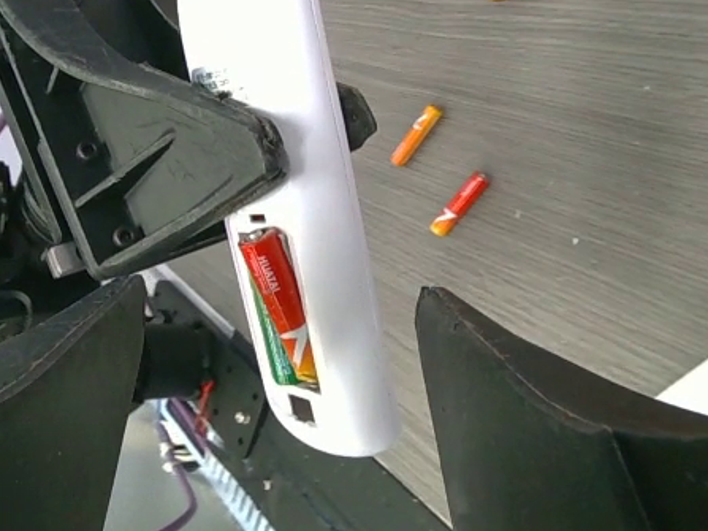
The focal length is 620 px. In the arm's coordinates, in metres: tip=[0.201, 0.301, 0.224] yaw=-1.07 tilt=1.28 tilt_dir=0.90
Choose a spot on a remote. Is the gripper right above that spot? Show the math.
Remote: at (289, 78)
Spot straight below the gripper: (311, 297)
Offset right in the image: about 0.013 m, after correcting for the viewing angle (in raw pixels, the point is left of the landing spot)
Offset up in the image: about 0.049 m
Image right, in the arm's axes = (cos(yaw), sin(yaw)) = (cos(-1.07), sin(-1.07)) = (0.480, -0.877)
Image up, in the arm's axes = (-sin(yaw), cos(yaw)) = (0.877, 0.480)
Move = offset right * image right + offset up * image up = 0.013 * (0.480, -0.877) + 0.049 * (0.877, 0.480) = (0.049, 0.012) m
New position = tip + move = (0.201, 0.301) + (0.049, 0.012) = (0.250, 0.313) m
Length of the move = sqrt(0.049^2 + 0.012^2) = 0.050 m
Lined up (within 0.02 m)? 0.050 >= 0.02, so no
